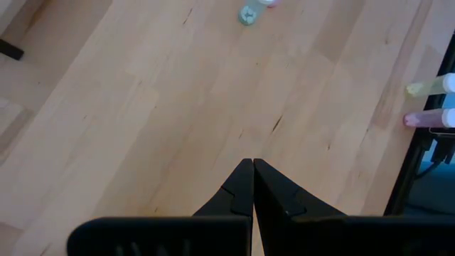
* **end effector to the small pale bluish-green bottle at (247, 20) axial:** 224 mm
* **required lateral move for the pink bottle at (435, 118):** right
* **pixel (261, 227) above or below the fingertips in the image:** below
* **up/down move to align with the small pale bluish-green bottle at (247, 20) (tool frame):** up: 88 mm
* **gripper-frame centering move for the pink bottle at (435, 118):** right: 287 mm, down: 40 mm
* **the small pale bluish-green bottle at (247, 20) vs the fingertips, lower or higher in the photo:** higher
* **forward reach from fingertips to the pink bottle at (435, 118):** 220 mm
